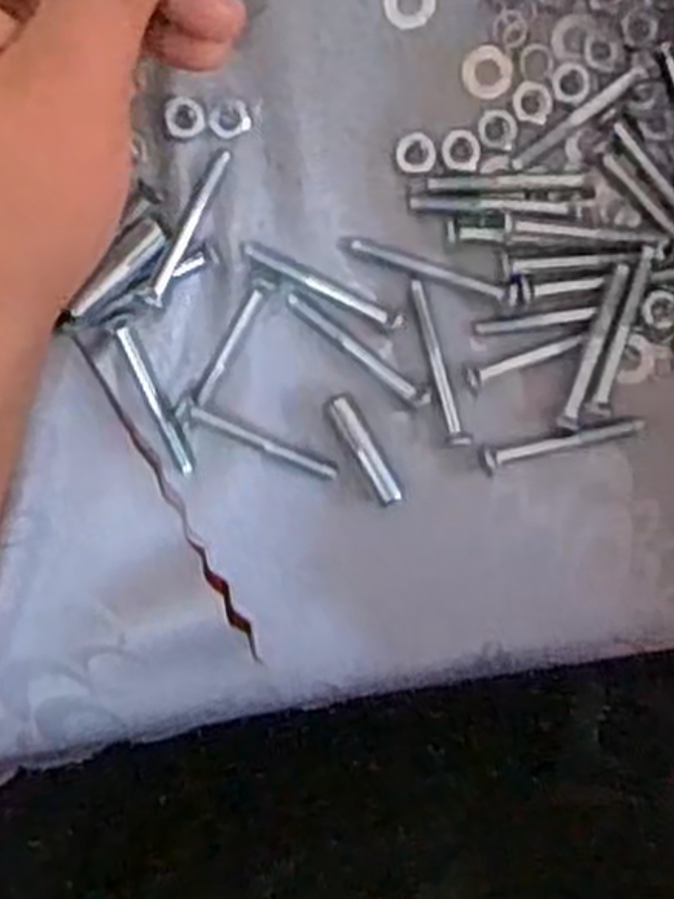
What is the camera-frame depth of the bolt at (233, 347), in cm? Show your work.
Edge pixels: (268, 278), (196, 406)
True size across the line of sight ≈ 4.7 cm
Apparent size = √((268 - 196)² + (406 - 278)²) = 147 px
Focal length ≈ 1170 px
Distance = focal length · true size / apparent size = 1170 · 4.7 / 147 = 37.4 cm
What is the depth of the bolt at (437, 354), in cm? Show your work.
Edge pixels: (411, 279), (460, 445)
True size across the line of sight ≈ 5.7 cm
Apparent size = √((460 - 411)² + (445 - 279)²) = 173 px
Distance = focal length · true size / apparent size = 1170 · 5.7 / 173 = 38.5 cm
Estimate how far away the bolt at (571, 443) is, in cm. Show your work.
Edge pixels: (481, 463), (642, 419)
True size across the line of sight ≈ 5.5 cm
Apparent size = √((642 - 481)² + (463 - 419)²) = 167 px
Distance = focal length · true size / apparent size = 1170 · 5.5 / 167 = 38.5 cm
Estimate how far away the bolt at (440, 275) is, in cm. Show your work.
Edge pixels: (340, 241), (517, 301)
True size across the line of sight ≈ 6.0 cm
Apparent size = √((517 - 340)² + (301 - 241)²) = 187 px
Distance = focal length · true size / apparent size = 1170 · 6.0 / 187 = 37.5 cm
